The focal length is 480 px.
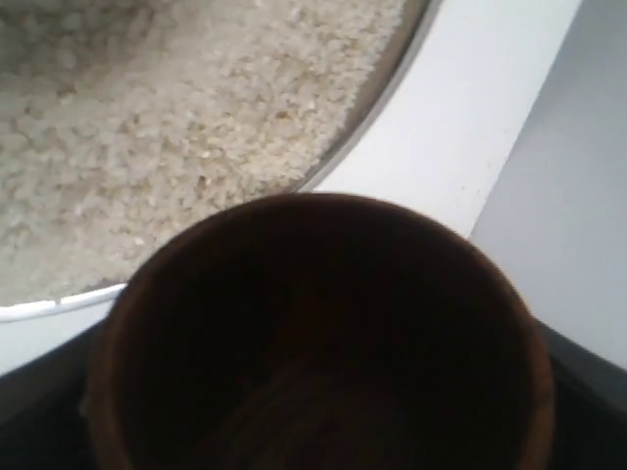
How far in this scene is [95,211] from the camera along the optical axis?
0.527 feet

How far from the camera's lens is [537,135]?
0.422m

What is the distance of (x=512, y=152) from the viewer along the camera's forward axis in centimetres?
43.9

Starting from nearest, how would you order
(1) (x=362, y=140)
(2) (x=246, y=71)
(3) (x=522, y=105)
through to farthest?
(2) (x=246, y=71)
(1) (x=362, y=140)
(3) (x=522, y=105)

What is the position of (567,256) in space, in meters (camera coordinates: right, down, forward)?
(0.231, 0.037, 0.441)

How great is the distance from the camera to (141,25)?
145 mm

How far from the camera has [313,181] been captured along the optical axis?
0.665ft

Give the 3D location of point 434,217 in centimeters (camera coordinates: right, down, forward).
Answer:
(10.4, 0.2, 41.1)

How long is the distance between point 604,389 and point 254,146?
0.140m

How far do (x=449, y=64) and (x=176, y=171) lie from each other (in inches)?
7.17

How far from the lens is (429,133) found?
315mm

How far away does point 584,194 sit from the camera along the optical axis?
41.1cm

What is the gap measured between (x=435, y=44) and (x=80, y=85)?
186mm

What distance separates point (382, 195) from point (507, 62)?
12.0 cm

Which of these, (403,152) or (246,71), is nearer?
(246,71)

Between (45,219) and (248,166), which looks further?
(248,166)

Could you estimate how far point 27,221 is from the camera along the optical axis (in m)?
0.151

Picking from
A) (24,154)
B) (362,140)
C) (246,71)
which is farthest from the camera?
(362,140)

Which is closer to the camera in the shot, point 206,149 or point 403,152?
point 206,149

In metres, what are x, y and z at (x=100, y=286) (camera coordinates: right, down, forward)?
(-0.074, 0.025, 0.169)

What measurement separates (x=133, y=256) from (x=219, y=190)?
0.039 meters

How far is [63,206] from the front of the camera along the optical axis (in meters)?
0.155

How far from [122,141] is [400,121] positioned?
17.4 centimetres
